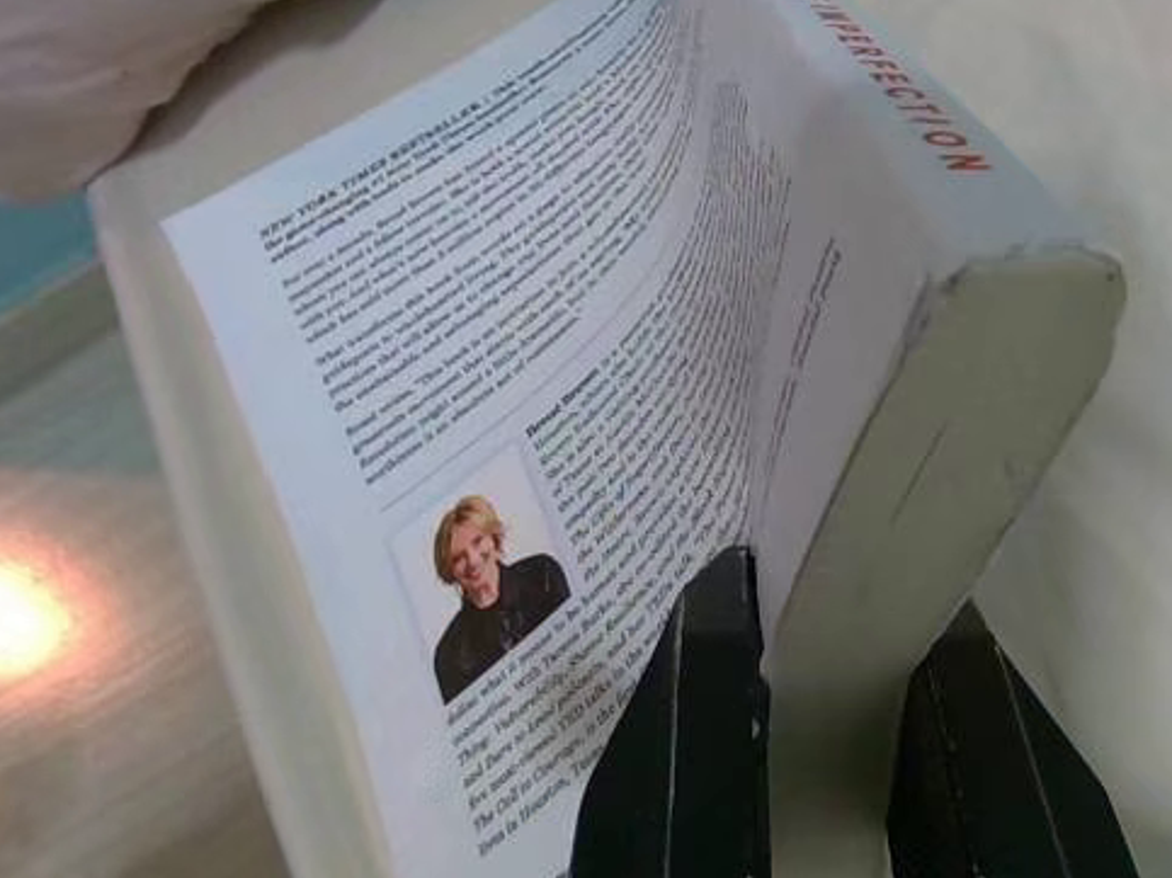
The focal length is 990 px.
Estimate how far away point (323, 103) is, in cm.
27.4
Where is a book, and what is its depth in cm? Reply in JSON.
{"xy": [675, 280], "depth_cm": 16.4}
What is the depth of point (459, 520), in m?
0.164
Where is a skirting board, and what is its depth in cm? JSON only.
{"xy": [35, 335], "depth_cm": 86.0}
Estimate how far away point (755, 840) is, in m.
0.065
